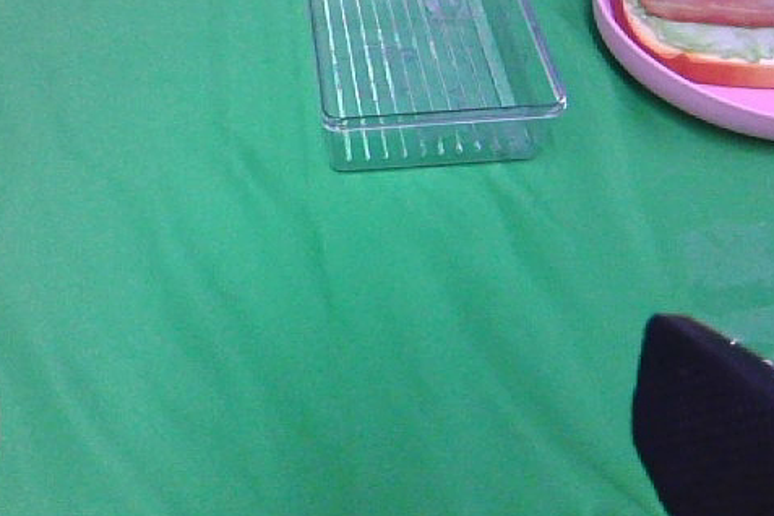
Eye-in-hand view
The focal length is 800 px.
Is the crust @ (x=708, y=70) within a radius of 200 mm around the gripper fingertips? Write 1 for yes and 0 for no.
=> 0
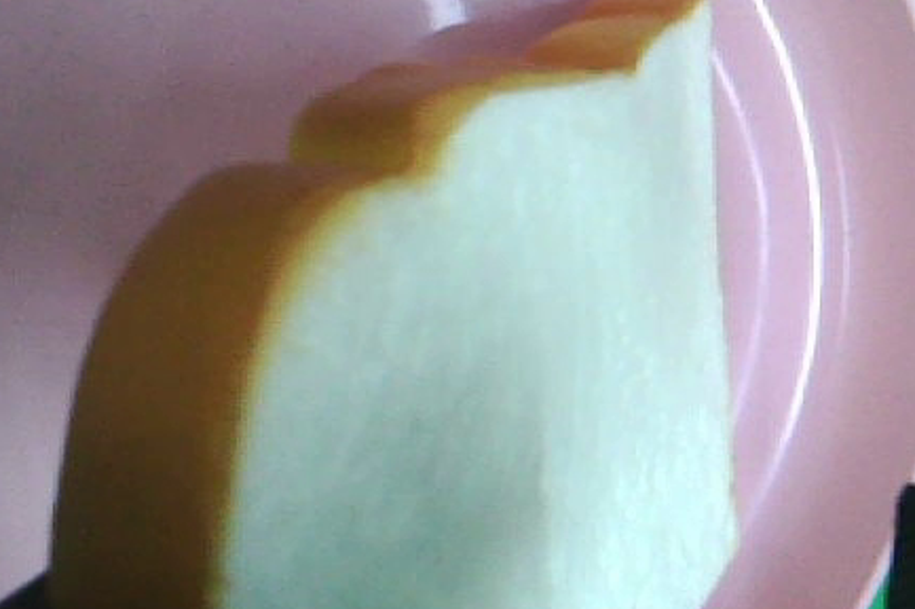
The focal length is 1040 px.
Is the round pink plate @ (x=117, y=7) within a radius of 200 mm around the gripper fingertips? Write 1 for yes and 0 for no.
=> 1
